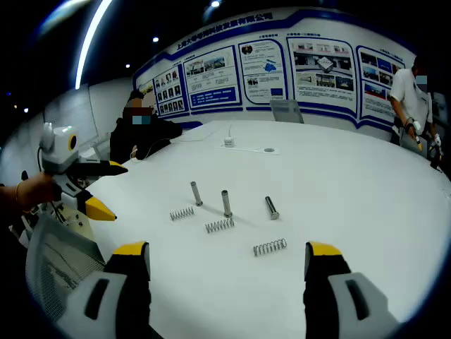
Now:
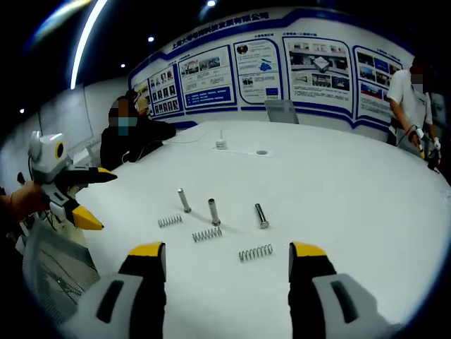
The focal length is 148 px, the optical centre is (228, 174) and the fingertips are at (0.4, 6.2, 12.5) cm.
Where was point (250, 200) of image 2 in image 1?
[260, 194]
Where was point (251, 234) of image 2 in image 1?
[263, 226]
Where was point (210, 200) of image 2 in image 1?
[223, 191]
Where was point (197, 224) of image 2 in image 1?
[209, 217]
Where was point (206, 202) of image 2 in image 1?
[219, 193]
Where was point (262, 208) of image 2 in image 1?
[272, 200]
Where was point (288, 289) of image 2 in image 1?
[304, 288]
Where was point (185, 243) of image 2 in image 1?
[198, 234]
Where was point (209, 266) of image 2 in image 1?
[223, 257]
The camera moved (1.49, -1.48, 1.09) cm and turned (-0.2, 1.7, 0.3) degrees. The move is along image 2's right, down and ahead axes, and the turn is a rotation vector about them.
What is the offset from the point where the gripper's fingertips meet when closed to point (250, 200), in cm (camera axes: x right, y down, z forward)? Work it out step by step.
Match in image 1: (260, 194)
Lens distortion: small
Corrected for the turn = (260, 194) rotated by (0.2, -1.7, -0.3) degrees = (256, 193)
Parallax in y = 193 − 200 = -7 px, too small to triangulate
Depth by eye ≈ 32.2 cm
Right of the camera ≈ 4.9 cm
Down from the camera ≈ 5.8 cm
From the fingertips = (right, down, depth) − fingertips = (4.9, 5.8, 32.2) − (0.4, 6.2, 12.5) = (4.5, -0.4, 19.7) cm
Would closing now pinch that exact spot? no
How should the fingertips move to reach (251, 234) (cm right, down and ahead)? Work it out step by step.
Match in image 1: (263, 226)
Lens distortion: too large to triangulate
Depth by eye ≈ 24.4 cm
Right of the camera ≈ 4.2 cm
Down from the camera ≈ 10.6 cm
From the fingertips = (right, down, depth) − fingertips = (4.2, 10.6, 24.4) − (0.4, 6.2, 12.5) = (3.8, 4.4, 11.9) cm
Would closing now pinch that exact spot? no
